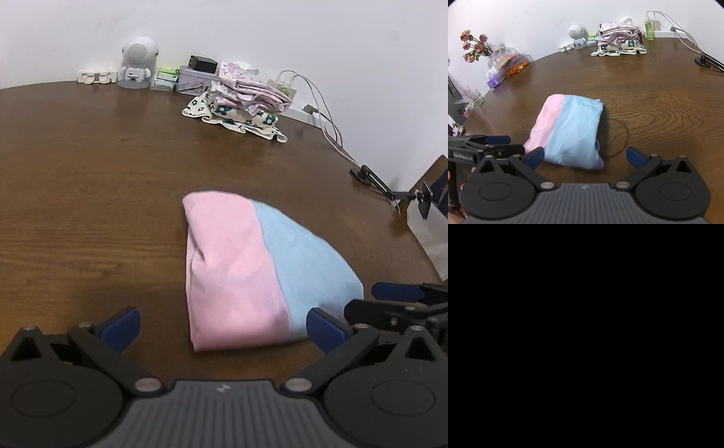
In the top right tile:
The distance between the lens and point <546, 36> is 66 cm.
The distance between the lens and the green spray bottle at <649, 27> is 40 cm.
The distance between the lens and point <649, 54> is 34 cm.
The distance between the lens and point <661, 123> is 18 cm.
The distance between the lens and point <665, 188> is 4 cm.
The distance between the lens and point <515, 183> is 5 cm.
